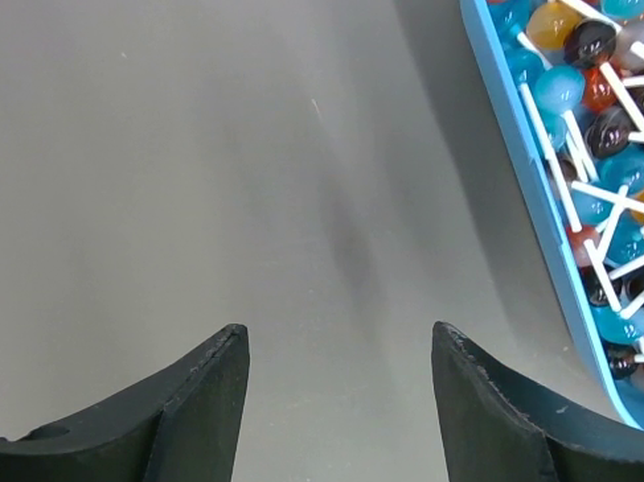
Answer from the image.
**Question:** Are my fingertips within 95mm of the blue tray at column 526, row 177?
1: No
2: Yes
**Answer:** 2: Yes

